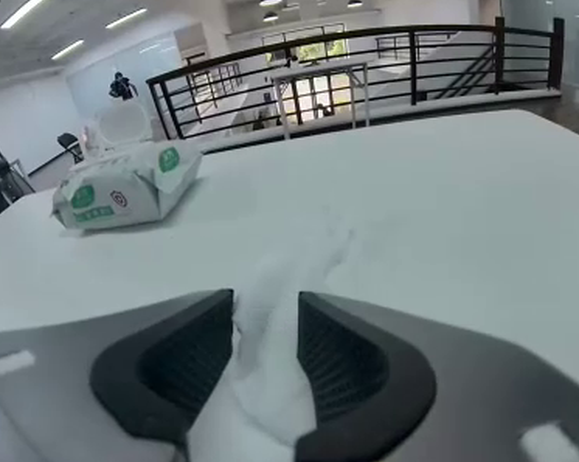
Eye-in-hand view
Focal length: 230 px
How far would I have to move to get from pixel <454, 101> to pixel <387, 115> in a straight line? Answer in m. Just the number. 0.97
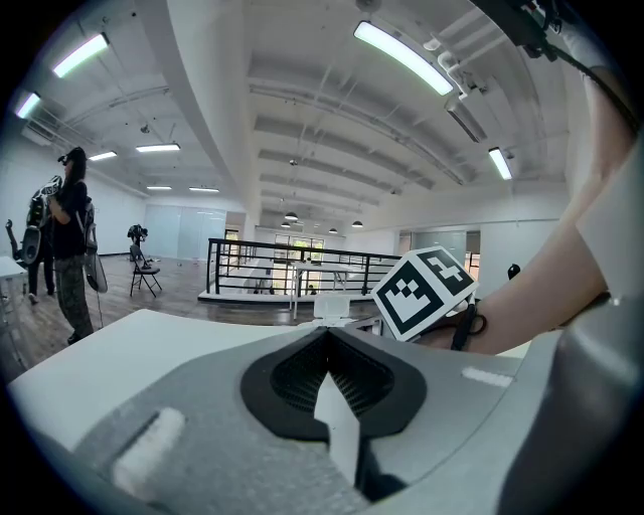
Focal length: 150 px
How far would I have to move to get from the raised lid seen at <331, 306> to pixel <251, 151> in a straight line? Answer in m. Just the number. 4.19
